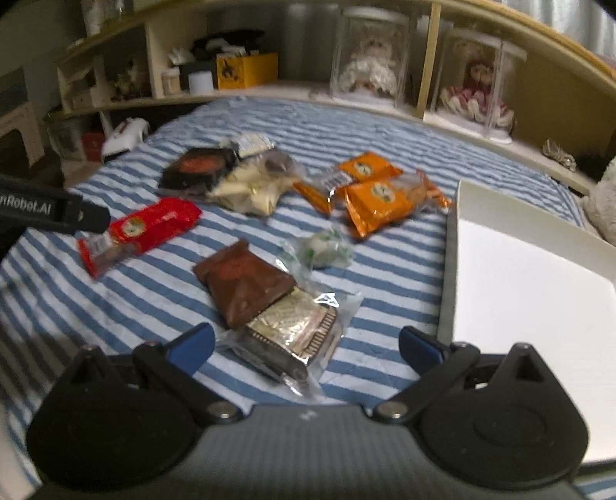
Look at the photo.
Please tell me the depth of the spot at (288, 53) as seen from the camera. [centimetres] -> About 71.4 centimetres
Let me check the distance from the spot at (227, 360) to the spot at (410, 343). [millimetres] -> About 133 millimetres
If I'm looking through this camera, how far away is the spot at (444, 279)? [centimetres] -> About 23.5 centimetres
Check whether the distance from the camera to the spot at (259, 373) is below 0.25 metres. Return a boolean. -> True
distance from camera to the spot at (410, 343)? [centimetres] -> About 11.4 centimetres
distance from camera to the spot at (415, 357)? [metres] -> About 0.109 metres
